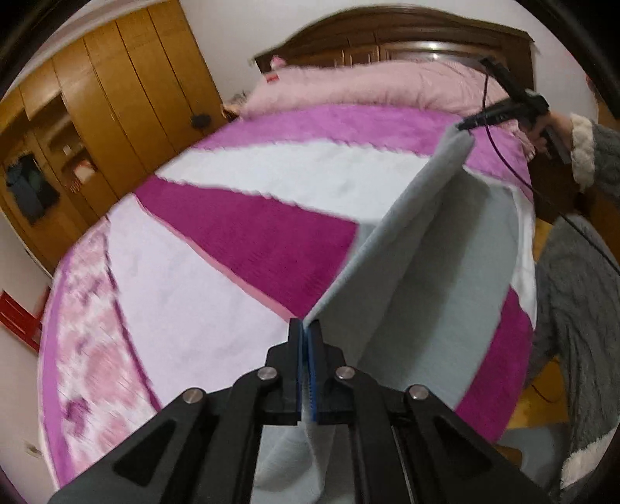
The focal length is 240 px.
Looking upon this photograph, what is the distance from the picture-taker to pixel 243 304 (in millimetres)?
308

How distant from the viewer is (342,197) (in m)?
0.417

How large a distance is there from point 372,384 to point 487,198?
40.9 centimetres

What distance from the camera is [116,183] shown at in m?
1.827

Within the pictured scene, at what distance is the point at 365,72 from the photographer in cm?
82.0

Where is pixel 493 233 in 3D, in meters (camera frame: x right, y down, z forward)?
(0.283, -0.046, 0.258)

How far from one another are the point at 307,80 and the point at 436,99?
0.791 m

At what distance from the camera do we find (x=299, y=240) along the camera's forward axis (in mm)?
365

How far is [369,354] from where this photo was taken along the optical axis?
0.216 m

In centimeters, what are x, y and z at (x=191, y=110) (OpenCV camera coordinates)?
(-123.5, -176.6, 208.7)

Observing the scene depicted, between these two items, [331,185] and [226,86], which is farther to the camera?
[226,86]

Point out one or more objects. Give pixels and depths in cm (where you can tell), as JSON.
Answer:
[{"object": "striped blanket", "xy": [248, 240], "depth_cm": 40.1}, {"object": "headboard", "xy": [391, 37]}, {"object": "grey pants", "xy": [438, 248], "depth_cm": 27.1}, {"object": "fluffy sleeve", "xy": [583, 149]}]

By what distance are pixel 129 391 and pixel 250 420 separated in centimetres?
33.8

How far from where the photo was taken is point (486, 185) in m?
0.323

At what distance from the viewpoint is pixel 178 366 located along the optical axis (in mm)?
263

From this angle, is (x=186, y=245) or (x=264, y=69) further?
(x=264, y=69)

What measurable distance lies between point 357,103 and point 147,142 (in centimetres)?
222.7
